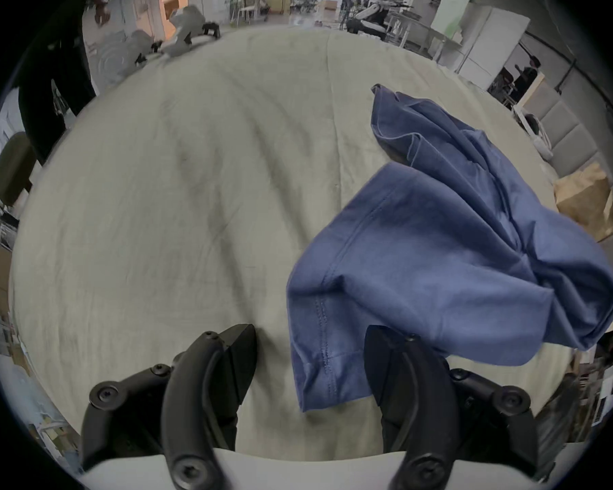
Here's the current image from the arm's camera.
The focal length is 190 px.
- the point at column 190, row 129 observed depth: 14.7 cm
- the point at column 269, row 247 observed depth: 11.6 cm
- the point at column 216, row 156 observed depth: 13.6 cm
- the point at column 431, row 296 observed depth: 13.0 cm
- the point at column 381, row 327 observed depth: 11.4 cm
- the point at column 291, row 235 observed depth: 11.9 cm
